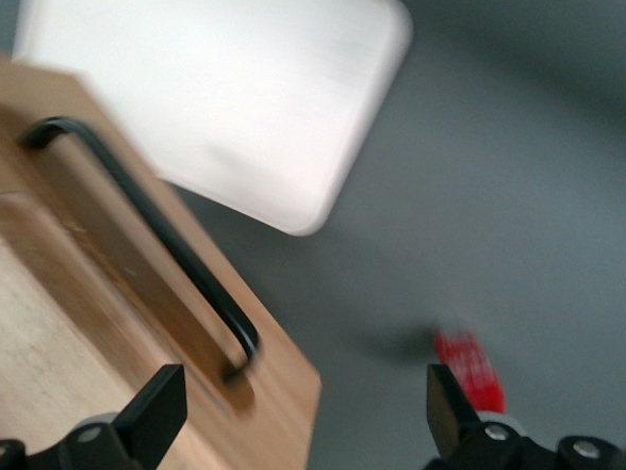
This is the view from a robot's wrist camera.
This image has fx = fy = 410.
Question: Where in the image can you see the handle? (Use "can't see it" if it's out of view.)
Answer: <161, 226>

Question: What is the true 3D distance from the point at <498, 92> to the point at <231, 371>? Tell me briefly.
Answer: roughly 38.5 cm

